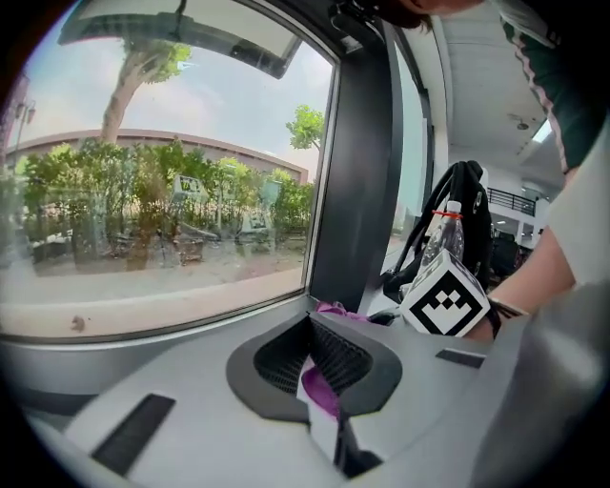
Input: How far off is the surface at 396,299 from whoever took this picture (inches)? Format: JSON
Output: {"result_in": 15.2}
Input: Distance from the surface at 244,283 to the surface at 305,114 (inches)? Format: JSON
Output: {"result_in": 13.0}
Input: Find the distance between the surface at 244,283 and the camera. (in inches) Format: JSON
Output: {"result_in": 8.9}
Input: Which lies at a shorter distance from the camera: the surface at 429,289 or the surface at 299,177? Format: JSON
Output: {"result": "surface at 429,289"}
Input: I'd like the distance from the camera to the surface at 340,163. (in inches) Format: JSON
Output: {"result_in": 9.1}
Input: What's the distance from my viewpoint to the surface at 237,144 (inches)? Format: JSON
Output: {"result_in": 6.8}
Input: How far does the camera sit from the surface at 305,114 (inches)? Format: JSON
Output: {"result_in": 8.7}
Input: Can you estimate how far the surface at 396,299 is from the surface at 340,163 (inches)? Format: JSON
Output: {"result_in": 16.5}
